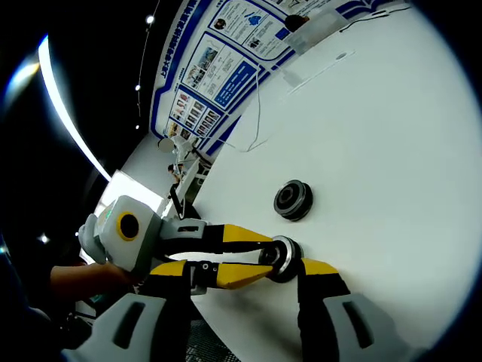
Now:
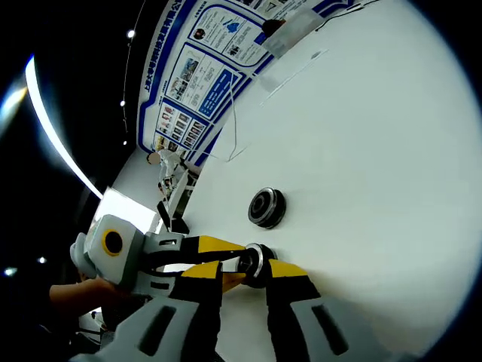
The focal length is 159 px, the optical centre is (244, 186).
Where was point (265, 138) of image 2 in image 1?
[289, 132]
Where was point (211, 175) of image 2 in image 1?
[227, 164]
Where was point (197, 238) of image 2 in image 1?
[222, 227]
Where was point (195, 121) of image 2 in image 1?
[210, 110]
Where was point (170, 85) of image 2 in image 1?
[187, 73]
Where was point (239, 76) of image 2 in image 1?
[257, 69]
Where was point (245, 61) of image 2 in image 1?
[265, 55]
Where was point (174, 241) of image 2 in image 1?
[195, 228]
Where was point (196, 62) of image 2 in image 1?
[215, 52]
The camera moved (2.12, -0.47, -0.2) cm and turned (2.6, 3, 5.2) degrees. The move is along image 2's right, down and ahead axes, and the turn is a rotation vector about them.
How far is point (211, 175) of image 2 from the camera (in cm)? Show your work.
Match in image 1: (227, 164)
Lens distortion: small
Corrected for the turn = (227, 164) rotated by (-2.6, -3, -5.2) degrees = (217, 173)
Shift in x = 217 - 211 = 6 px, too small to triangulate
Depth ~ 55.0 cm
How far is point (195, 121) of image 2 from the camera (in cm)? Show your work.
Match in image 1: (210, 110)
Lens distortion: too large to triangulate
Depth ~ 279.7 cm
